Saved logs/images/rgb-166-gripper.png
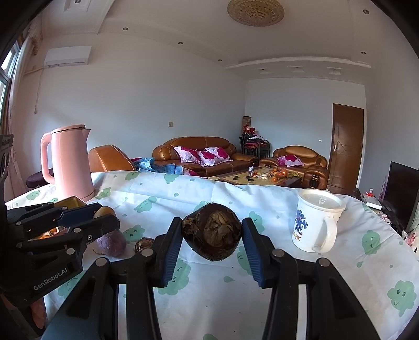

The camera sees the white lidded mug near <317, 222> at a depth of 0.211 meters.
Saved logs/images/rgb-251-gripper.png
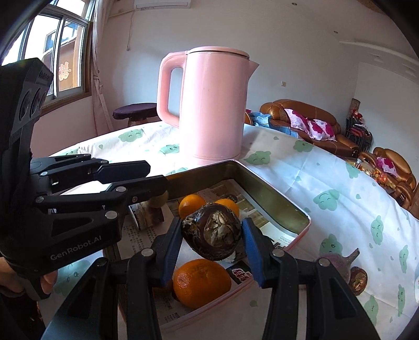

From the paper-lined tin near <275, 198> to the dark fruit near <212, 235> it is 0.121 meters.
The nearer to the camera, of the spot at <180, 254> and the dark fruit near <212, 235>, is the dark fruit near <212, 235>.
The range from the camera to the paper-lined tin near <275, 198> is 0.193 meters.
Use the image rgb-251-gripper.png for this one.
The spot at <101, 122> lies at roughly 1.655 meters from the camera.
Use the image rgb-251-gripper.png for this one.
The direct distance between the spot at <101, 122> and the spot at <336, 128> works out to 4.160 meters.
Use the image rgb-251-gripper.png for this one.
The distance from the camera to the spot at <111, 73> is 1.560 meters.
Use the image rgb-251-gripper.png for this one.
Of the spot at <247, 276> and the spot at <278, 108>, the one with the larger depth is the spot at <278, 108>.
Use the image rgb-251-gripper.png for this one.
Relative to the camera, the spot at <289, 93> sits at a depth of 2.338 meters.
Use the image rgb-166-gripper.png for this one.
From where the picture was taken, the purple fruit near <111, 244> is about 0.191 meters away.
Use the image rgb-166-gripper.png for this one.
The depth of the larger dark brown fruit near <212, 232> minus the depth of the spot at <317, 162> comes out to -2.853 meters.
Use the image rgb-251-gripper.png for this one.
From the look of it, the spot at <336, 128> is 2.481 meters from the camera.
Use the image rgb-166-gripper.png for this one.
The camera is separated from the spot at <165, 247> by 0.081 meters.
